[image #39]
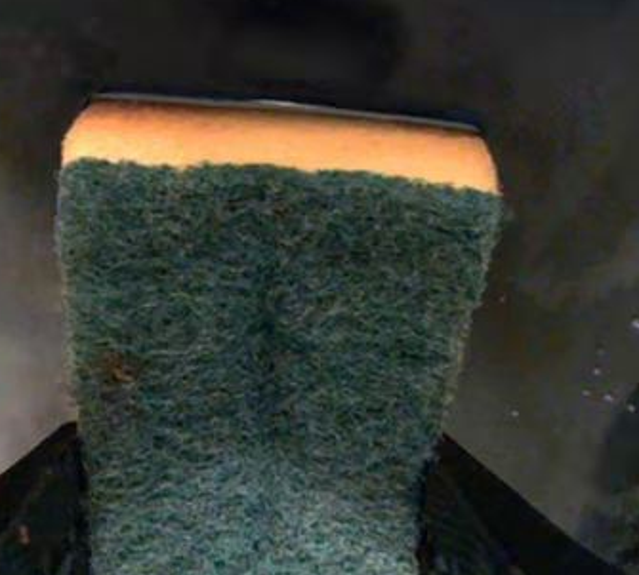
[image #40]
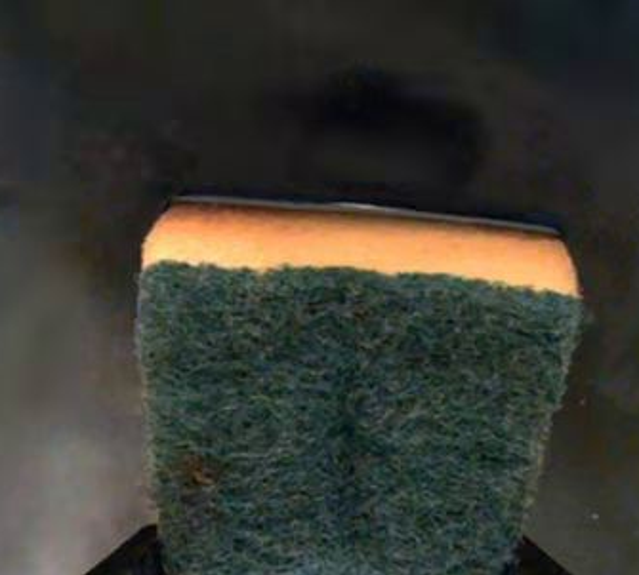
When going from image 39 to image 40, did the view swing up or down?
up
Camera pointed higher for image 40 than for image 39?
yes
